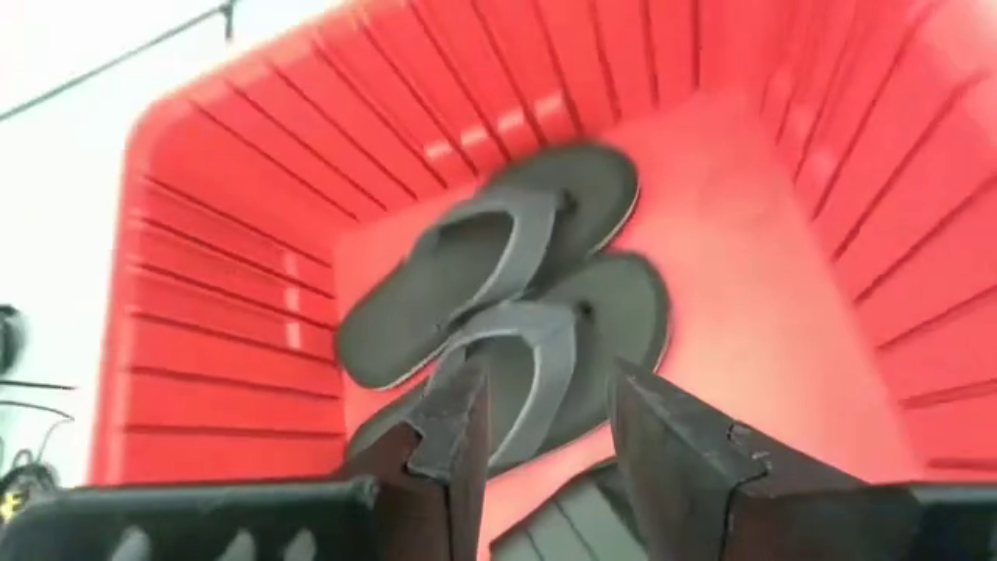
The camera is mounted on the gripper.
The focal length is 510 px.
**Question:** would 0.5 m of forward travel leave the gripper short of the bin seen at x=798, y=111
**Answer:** No.

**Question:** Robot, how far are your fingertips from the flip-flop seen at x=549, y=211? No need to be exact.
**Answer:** I estimate 26 cm.

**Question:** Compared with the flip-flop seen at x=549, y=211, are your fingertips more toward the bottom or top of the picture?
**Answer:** The fingertips are closer to the bottom edge than the flip-flop seen at x=549, y=211.

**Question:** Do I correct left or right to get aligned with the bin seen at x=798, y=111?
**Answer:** Easy: right.

